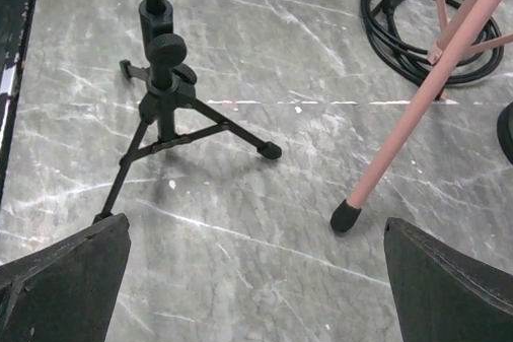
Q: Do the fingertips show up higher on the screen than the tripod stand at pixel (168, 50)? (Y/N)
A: N
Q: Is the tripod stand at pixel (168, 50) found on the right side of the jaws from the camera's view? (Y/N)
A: N
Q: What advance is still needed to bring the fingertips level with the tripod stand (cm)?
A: 12.7 cm
